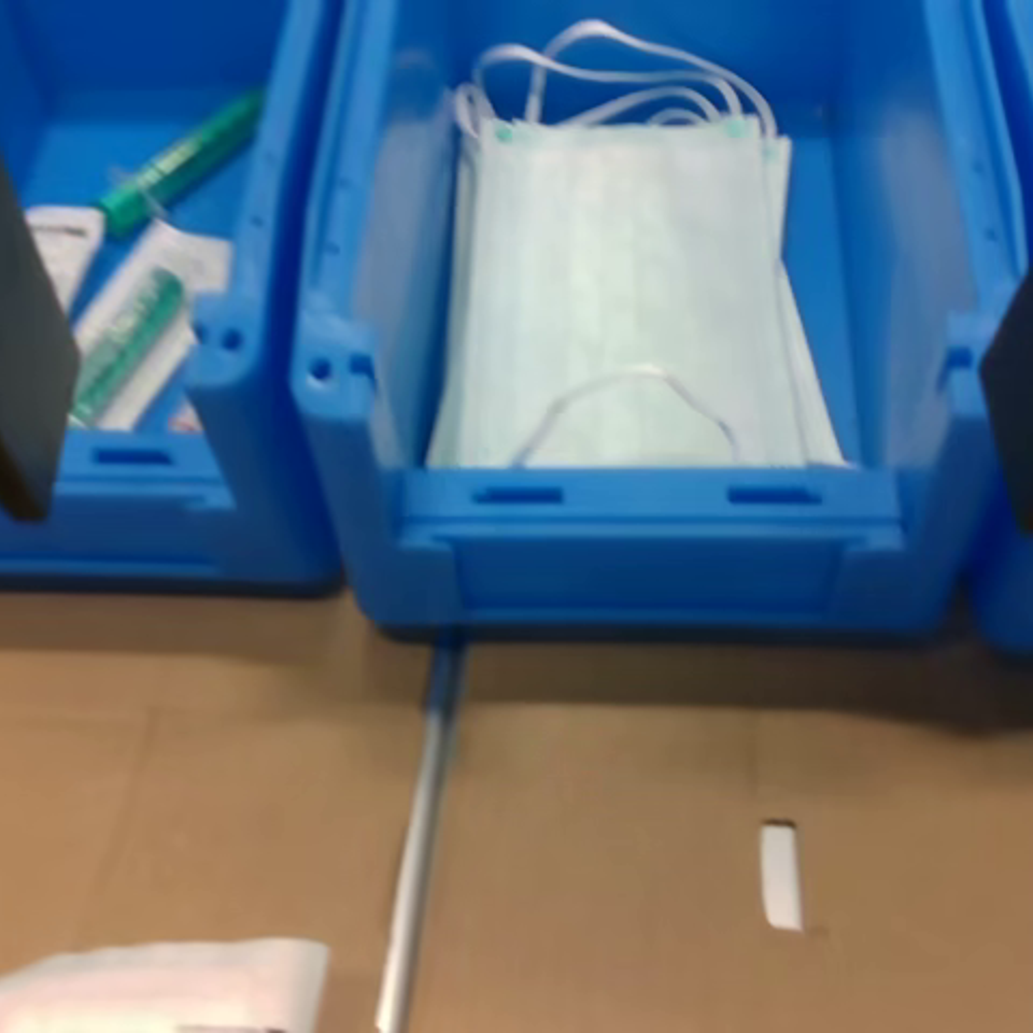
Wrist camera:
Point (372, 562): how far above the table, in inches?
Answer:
1.8
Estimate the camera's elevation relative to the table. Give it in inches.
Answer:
11.2
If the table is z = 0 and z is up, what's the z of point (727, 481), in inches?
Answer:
2.4
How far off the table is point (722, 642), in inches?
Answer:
0.0
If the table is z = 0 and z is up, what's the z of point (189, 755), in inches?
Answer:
0.0
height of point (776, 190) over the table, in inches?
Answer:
1.4
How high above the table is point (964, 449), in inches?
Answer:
3.7
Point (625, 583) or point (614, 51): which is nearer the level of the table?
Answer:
point (625, 583)
